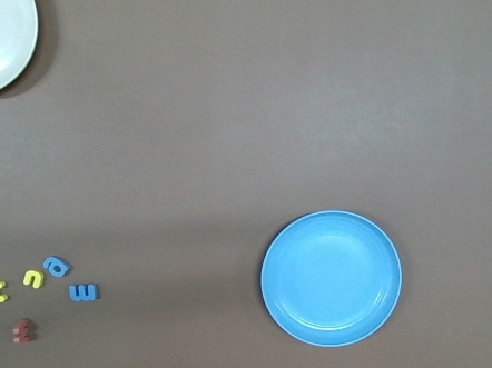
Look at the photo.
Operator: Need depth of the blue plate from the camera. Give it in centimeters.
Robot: Roughly 62.4 centimeters
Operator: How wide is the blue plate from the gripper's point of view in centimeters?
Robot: Roughly 19.6 centimeters
